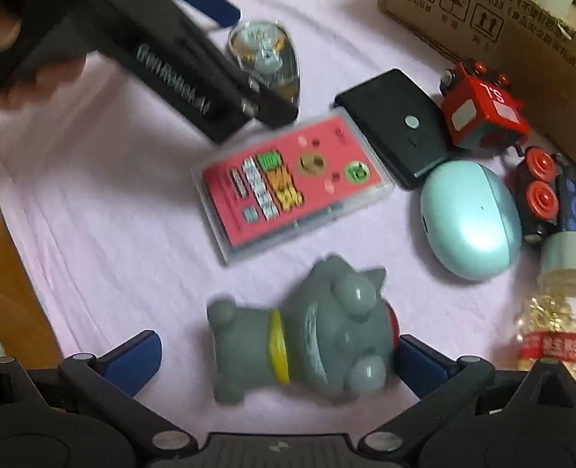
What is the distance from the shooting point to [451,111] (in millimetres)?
170

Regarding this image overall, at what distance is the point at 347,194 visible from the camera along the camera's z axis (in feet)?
0.546

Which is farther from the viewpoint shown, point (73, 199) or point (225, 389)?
point (73, 199)

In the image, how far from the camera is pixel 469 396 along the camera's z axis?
69mm

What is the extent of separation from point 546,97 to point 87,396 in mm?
252

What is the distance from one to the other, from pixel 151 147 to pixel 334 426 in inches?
6.93

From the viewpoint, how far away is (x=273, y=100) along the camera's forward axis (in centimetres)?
16.7

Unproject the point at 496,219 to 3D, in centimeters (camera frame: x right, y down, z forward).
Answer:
(9.6, -0.8, 14.6)

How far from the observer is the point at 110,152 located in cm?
19.6

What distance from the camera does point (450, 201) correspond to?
0.152 meters

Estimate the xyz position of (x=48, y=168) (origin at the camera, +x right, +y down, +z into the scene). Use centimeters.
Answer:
(-15.8, -4.5, 19.7)

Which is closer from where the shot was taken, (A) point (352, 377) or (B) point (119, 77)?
(A) point (352, 377)

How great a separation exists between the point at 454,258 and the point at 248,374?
100 millimetres

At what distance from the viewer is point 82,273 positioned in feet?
0.558

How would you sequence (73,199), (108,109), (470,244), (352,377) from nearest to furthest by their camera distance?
(352,377) < (470,244) < (73,199) < (108,109)

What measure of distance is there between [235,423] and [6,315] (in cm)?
15.4

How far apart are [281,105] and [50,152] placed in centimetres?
16.0

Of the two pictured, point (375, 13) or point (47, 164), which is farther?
point (375, 13)

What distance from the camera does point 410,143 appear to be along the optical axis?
0.579 ft

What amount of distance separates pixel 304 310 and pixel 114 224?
0.120m

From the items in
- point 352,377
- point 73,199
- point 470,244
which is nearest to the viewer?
point 352,377

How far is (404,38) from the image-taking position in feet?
0.710

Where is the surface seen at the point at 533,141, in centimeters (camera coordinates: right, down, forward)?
(15.6, -6.1, 18.4)
